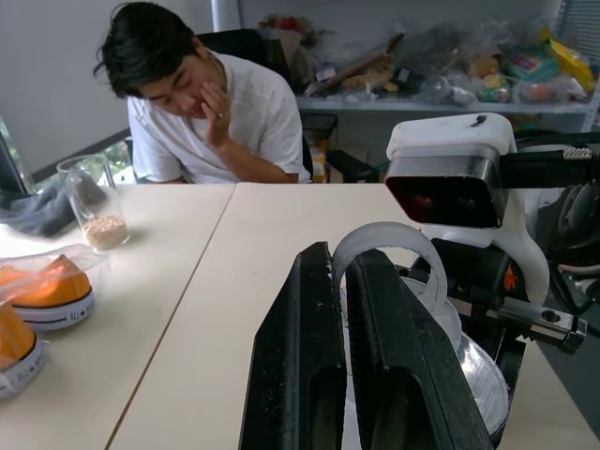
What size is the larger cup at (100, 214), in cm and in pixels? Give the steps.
Physical size ≈ 13.3 cm
Edge pixels: (79, 156), (113, 248)
Size in pixels = √((113 - 79)² + (248 - 156)²) = 98 px
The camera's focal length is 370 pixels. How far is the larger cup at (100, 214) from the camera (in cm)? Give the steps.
Depth = focal length · physical size / size in pixels = 370 · 13.3 / 98 = 50.2 cm
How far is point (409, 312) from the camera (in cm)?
6.9
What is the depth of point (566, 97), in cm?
135.7
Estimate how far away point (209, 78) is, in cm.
84.3
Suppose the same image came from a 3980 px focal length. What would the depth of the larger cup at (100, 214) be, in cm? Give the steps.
Depth = focal length · physical size / size in pixels = 3980 · 13.3 / 98 = 540.1 cm
